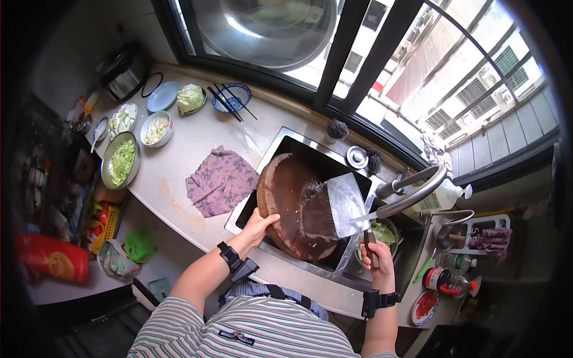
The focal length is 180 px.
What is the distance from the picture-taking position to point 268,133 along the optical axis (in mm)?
639

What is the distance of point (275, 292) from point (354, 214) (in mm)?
299

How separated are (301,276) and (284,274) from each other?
5.5cm

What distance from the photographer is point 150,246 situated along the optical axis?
121.5 cm

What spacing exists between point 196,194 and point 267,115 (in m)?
0.38

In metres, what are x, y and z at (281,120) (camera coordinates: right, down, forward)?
(-0.016, -0.237, 0.643)

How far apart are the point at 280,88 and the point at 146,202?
0.66 m

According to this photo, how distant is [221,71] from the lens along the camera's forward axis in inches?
24.29

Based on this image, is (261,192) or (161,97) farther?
(161,97)

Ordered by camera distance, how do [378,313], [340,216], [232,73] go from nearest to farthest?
[378,313] < [340,216] < [232,73]

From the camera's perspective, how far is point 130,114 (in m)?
0.53

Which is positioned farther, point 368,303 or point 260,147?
point 260,147

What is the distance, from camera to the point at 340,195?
50.5 centimetres

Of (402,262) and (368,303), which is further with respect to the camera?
(402,262)

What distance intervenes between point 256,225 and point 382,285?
35.0 cm

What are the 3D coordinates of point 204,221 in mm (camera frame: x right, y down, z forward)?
(-266, 118, 550)

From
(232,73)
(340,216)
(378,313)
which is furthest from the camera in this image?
(232,73)

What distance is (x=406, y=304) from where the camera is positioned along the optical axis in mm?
513

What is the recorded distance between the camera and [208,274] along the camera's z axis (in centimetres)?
32.8

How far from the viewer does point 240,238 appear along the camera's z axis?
16.70 inches

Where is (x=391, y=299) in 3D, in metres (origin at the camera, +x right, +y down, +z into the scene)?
(0.253, 0.275, 0.324)

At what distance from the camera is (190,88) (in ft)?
1.79

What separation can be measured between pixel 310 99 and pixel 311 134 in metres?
0.13
